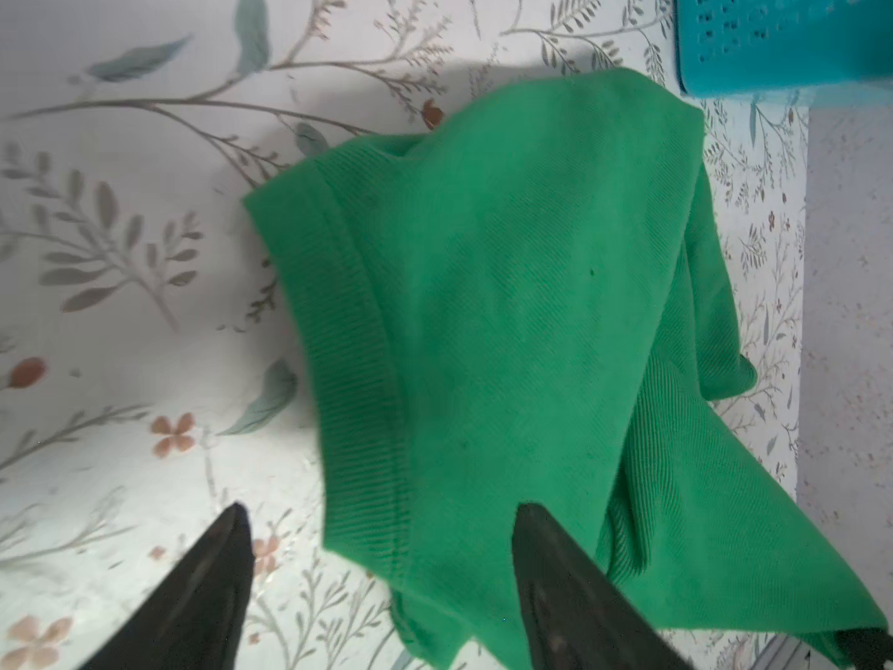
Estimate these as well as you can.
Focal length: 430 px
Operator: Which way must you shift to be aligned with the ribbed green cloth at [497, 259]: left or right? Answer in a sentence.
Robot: I'm going with right.
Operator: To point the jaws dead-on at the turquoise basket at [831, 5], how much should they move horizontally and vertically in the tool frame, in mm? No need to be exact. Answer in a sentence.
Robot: Translate 216 millimeters right and 108 millimeters up.
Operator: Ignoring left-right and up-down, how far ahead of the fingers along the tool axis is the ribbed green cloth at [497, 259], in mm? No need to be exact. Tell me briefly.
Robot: Still 63 millimeters.
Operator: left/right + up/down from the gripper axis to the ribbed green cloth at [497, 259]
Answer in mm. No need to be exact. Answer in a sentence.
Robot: The gripper should go 36 millimeters right and 34 millimeters up.
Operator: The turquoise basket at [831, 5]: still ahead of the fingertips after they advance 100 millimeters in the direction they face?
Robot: yes
